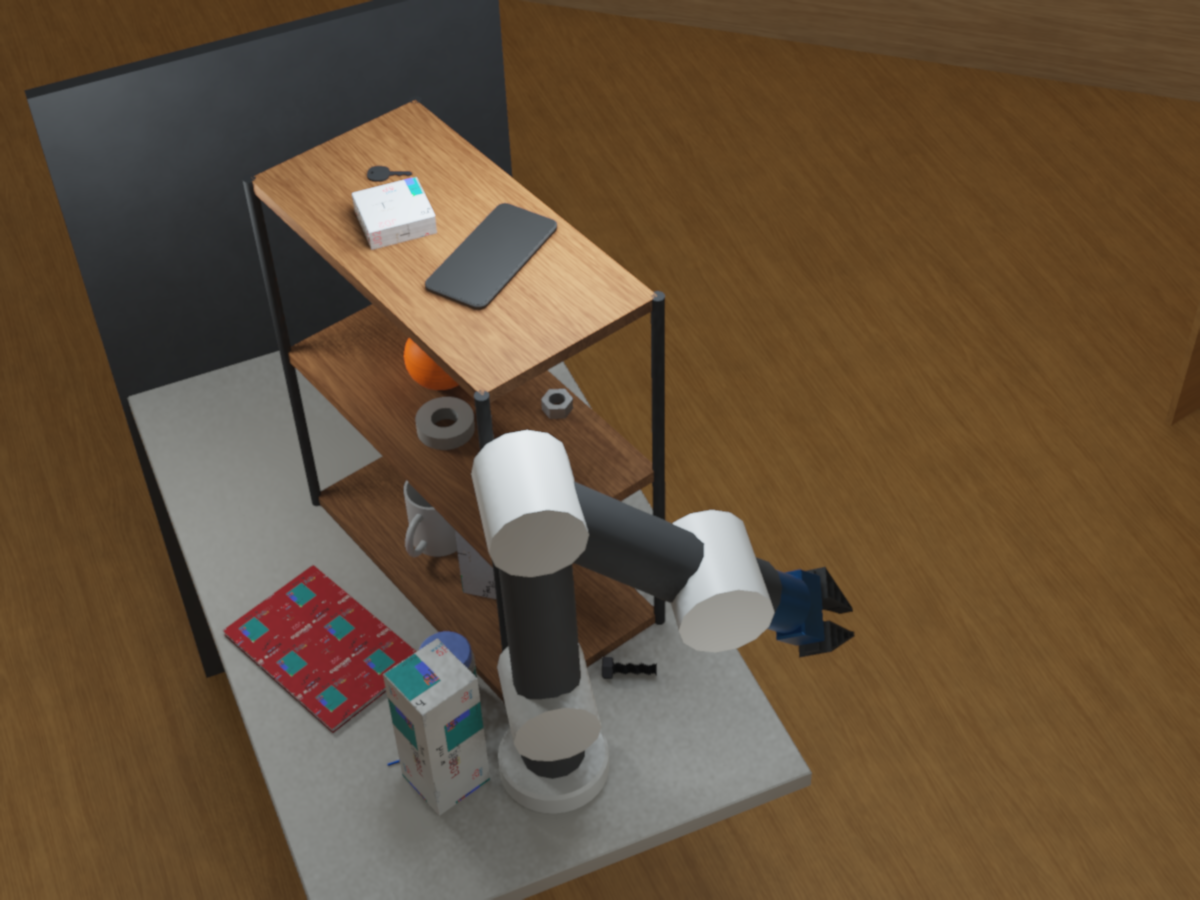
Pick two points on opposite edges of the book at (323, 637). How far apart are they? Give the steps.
Real span: about 14.6 cm
Endpoints: (281, 685), (356, 602)
Span in pixels = sqrt((356 - 281)^2 + (685 - 602)^2) = 112 px
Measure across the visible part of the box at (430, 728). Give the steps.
Real span: about 10.1 cm
Endpoints: (395, 735), (481, 718)
Span in pixels = sqrt((481 - 395)^2 + (735 - 718)^2) = 88 px
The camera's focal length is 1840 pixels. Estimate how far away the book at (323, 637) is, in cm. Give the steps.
Depth = focal length * real span / span in pixels = 1840 * 14.6 / 112 = 239.9 cm
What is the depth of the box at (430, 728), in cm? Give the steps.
Depth = focal length * real span / span in pixels = 1840 * 10.1 / 88 = 211.2 cm
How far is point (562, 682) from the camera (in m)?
1.985
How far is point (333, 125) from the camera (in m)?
2.431
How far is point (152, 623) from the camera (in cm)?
317.1
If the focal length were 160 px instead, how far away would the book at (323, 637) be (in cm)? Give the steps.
Depth = focal length * real span / span in pixels = 160 * 14.6 / 112 = 20.9 cm
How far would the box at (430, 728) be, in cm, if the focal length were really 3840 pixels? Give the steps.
Depth = focal length * real span / span in pixels = 3840 * 10.1 / 88 = 440.7 cm
